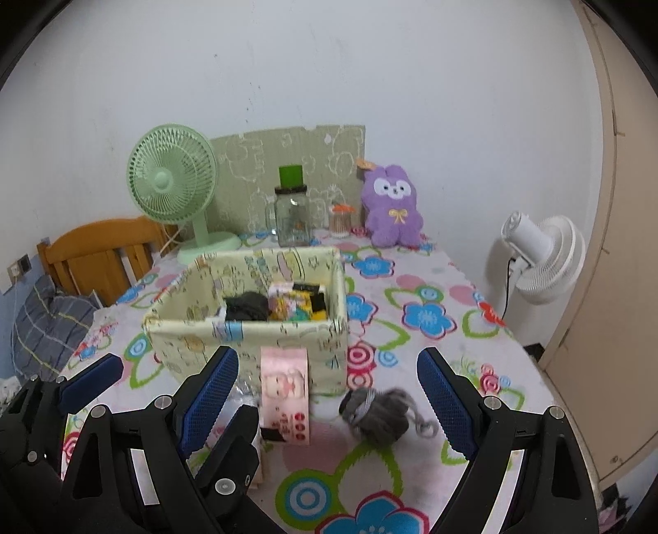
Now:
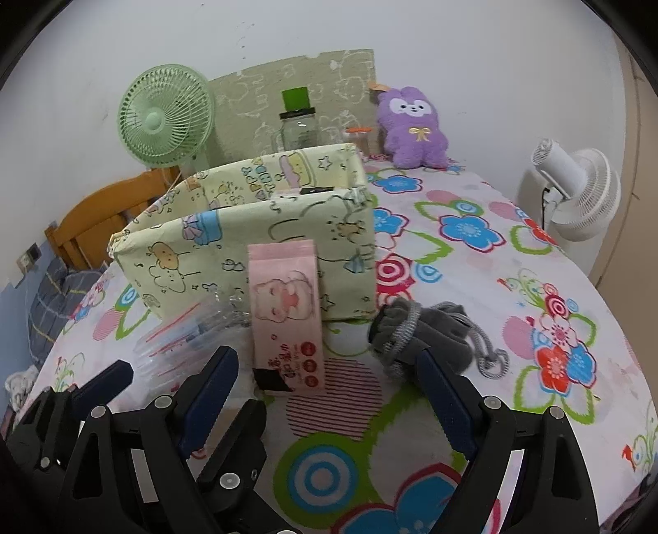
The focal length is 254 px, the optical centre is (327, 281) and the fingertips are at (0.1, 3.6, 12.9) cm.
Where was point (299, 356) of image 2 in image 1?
[293, 421]
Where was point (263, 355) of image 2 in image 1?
[269, 419]
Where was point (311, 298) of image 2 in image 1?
[303, 386]
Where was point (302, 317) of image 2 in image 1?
[297, 397]
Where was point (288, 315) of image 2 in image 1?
[287, 396]
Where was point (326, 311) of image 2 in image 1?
[311, 389]
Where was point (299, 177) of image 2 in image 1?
[291, 271]
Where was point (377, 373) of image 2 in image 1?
[344, 432]
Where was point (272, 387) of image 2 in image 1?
[272, 438]
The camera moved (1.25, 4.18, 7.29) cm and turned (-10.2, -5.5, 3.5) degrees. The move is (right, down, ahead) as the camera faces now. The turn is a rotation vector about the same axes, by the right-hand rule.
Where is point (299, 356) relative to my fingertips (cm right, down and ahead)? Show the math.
Same point in image 1: (293, 421)
Lens distortion: too large to triangulate
Depth by eye ≈ 13.8 cm
Right of the camera = (x - centre x) * depth / focal length = (299 - 327) * 13.8 / 254 = -1.5 cm
Down from the camera = (y - centre y) * depth / focal length = (356 - 281) * 13.8 / 254 = 4.1 cm
Offset = (right, down, depth) - fingertips = (-1.5, 4.1, 13.8) - (0.1, 3.6, 12.9) = (-1.6, 0.5, 0.9) cm
Is that point where the fingertips would close? maybe
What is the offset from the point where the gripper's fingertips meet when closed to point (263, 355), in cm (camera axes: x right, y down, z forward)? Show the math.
Same point in image 1: (269, 419)
Lens distortion: too large to triangulate
Depth by eye ≈ 14.0 cm
Right of the camera ≈ -3.7 cm
Down from the camera ≈ 4.3 cm
Offset = (right, down, depth) - fingertips = (-3.7, 4.3, 14.0) - (0.1, 3.6, 12.9) = (-3.8, 0.7, 1.1) cm
Is that point where the fingertips would close? maybe
